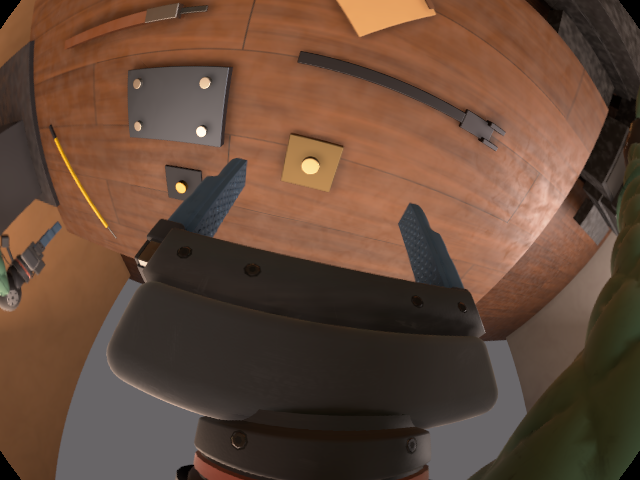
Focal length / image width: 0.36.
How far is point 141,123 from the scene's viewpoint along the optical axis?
30.1 centimetres

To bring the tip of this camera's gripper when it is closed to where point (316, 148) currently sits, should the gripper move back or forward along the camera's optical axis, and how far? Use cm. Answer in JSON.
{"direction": "forward", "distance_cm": 20.6}

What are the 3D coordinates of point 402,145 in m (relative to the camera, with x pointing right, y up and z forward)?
(0.139, 0.159, 0.350)

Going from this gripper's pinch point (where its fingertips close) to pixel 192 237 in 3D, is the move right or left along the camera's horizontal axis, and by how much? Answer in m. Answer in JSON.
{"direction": "left", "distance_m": 0.044}

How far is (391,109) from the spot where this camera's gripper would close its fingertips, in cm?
26.0

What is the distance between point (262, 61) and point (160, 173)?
1.022 ft

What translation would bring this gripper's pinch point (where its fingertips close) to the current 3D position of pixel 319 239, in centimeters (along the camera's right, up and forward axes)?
(-0.7, -3.1, 34.7)

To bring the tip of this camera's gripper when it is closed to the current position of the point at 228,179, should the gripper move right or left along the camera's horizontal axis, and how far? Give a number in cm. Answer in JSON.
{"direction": "left", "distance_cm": 5.4}

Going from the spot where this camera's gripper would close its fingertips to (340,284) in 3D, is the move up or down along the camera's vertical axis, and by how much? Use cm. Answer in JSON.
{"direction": "down", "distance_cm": 4.4}

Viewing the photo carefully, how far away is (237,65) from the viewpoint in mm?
271

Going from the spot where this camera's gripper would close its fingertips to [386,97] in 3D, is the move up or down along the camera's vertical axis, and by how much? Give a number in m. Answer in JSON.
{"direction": "up", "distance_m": 0.188}

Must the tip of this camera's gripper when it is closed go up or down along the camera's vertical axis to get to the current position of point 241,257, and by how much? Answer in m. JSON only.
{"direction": "down", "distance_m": 0.036}

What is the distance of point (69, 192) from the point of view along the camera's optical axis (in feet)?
1.372

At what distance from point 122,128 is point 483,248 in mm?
891

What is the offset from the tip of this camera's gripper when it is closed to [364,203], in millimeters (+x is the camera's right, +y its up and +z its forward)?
(79, 38, 282)

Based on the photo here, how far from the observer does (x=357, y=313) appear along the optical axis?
5.8 centimetres

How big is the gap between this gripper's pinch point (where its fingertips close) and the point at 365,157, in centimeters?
25.6

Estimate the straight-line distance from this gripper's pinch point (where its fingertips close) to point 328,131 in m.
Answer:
0.242

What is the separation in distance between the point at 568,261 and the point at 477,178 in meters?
2.814

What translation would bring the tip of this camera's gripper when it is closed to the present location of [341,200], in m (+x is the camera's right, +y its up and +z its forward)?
(0.035, 0.043, 0.281)
